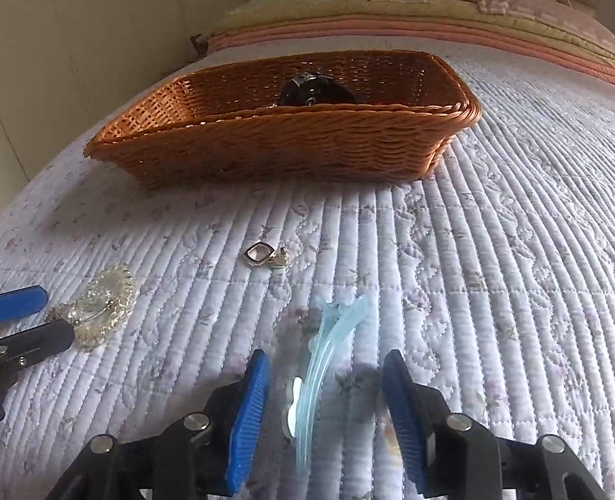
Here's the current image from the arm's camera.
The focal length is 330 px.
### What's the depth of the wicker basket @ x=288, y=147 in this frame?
Looks like 195 mm.

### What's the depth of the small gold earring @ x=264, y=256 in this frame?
Looks like 178 mm.

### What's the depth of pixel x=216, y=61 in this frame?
Looks like 776 mm.

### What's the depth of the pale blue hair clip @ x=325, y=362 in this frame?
Looks like 125 mm.

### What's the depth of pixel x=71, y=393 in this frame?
Looks like 127 mm.

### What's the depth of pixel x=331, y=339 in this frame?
Looks like 132 mm.

